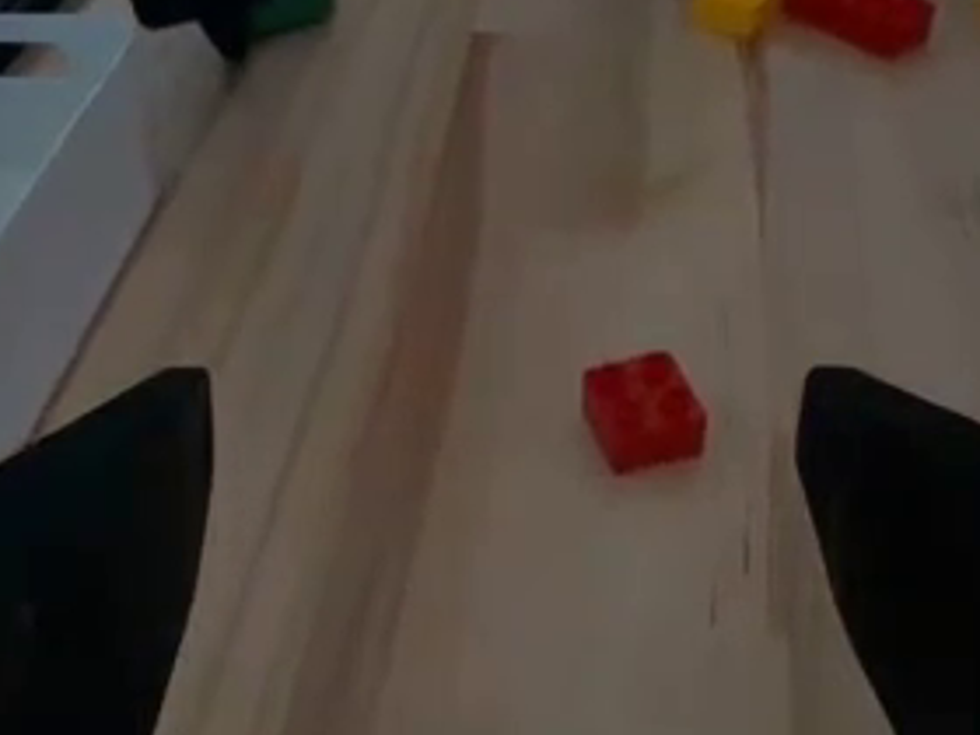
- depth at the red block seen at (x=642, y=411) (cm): 37.2
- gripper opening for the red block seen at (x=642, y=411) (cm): 3.6
